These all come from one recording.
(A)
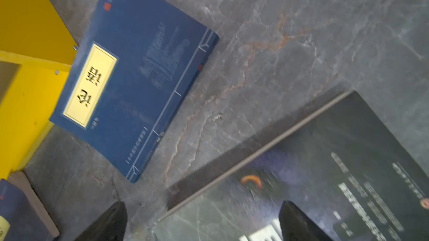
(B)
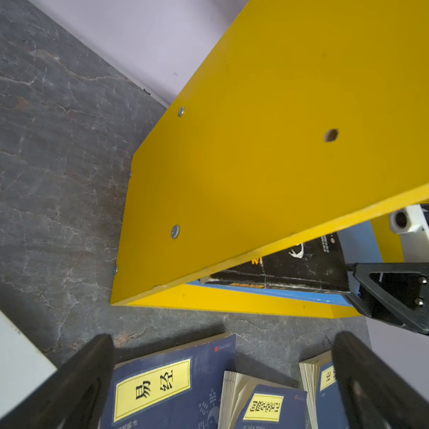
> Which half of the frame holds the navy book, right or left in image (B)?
right
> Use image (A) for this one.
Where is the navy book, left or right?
left
